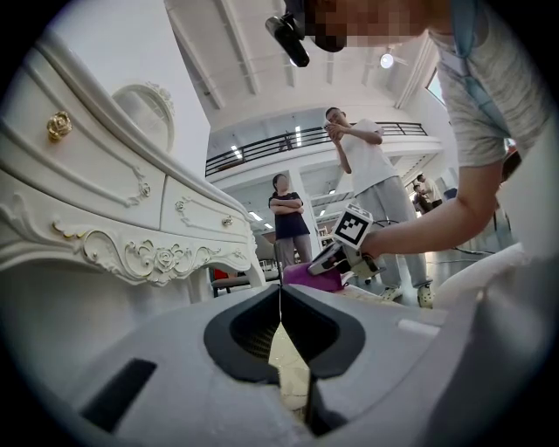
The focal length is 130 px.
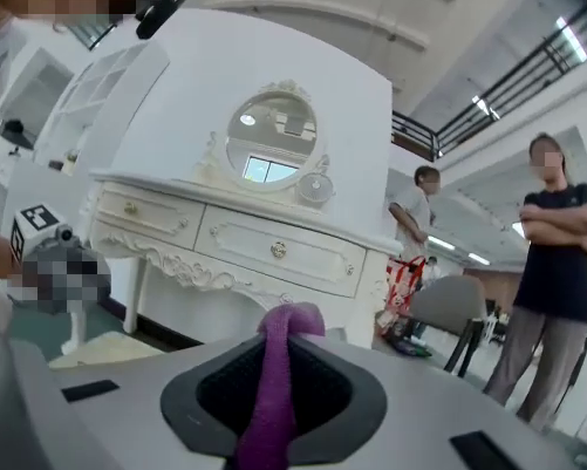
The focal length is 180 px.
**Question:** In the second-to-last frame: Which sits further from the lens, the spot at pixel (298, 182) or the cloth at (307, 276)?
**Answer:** the spot at pixel (298, 182)

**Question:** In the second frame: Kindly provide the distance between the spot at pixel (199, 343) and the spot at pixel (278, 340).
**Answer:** 0.94 metres

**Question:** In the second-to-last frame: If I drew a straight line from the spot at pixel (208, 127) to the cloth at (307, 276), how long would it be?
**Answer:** 1.67 metres

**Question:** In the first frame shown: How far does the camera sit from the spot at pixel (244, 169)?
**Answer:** 3.04 metres

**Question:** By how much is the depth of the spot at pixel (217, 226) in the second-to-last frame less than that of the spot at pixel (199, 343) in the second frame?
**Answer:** 0.38 metres

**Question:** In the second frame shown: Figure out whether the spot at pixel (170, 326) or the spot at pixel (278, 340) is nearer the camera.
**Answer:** the spot at pixel (278, 340)

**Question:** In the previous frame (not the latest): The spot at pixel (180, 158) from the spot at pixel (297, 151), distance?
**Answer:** 2.74 metres

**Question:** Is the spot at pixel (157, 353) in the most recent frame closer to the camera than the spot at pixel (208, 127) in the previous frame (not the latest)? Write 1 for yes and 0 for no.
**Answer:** 1

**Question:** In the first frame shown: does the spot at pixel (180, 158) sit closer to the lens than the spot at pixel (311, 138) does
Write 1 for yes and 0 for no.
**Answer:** 1

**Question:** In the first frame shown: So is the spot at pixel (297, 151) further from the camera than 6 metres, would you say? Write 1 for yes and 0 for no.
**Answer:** 0

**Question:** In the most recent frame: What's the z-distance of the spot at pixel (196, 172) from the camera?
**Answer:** 0.78 metres

